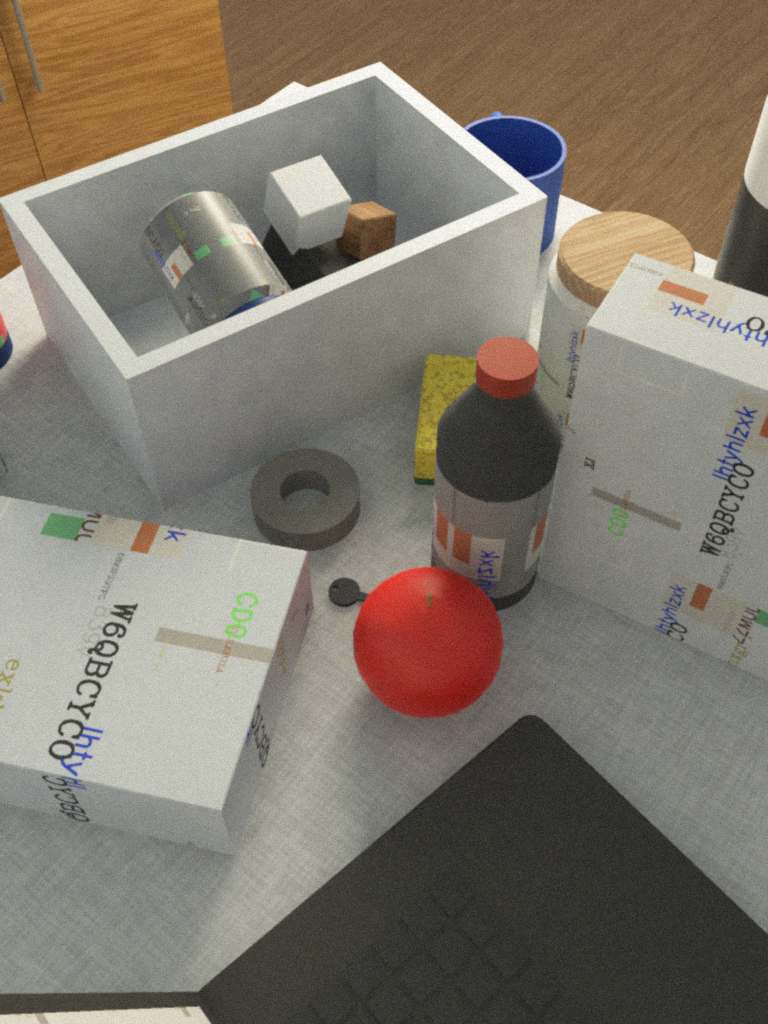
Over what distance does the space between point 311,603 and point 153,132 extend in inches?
57.44

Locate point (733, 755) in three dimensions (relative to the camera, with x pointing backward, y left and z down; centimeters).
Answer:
(-57.3, -19.1, 13.3)

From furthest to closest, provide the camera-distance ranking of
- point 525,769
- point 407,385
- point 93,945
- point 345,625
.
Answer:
1. point 407,385
2. point 345,625
3. point 525,769
4. point 93,945

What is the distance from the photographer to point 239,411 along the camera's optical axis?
0.66 metres

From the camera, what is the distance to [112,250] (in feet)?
2.46

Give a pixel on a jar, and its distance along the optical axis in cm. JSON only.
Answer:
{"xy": [208, 260], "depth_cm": 64.5}

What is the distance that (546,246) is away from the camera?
0.84m

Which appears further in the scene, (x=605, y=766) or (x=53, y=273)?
(x=53, y=273)

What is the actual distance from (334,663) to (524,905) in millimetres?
173

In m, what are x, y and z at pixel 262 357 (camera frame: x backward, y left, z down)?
(-0.635, 0.074, -0.094)

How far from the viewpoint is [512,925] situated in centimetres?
50.8

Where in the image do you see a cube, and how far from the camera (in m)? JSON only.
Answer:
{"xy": [306, 204], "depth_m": 0.693}

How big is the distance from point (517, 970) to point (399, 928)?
0.193 feet

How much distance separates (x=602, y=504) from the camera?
56.5 cm

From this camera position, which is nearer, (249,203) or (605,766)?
(605,766)

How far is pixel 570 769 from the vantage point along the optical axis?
1.826ft

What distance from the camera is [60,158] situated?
1.79 meters

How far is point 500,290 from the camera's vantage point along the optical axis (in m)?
0.72

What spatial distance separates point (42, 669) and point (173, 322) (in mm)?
332
